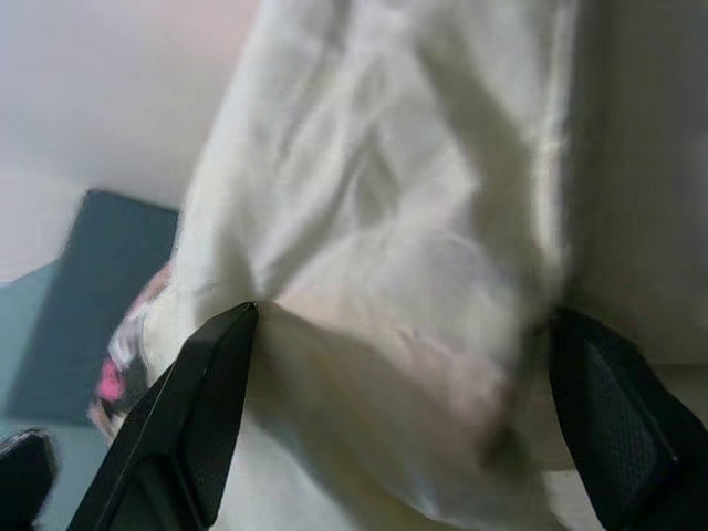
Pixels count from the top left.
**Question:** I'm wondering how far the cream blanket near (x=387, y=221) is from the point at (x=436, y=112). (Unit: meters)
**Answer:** Around 0.025 meters.

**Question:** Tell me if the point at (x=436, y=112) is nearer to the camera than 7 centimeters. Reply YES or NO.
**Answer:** NO.

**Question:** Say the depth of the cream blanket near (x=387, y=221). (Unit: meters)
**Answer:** Around 0.093 meters.

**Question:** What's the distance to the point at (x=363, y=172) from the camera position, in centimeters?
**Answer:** Around 9.3 centimeters.

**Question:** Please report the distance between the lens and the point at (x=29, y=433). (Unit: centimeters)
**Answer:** Around 16.9 centimeters.

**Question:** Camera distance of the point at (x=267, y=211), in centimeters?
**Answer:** Around 10.7 centimeters.

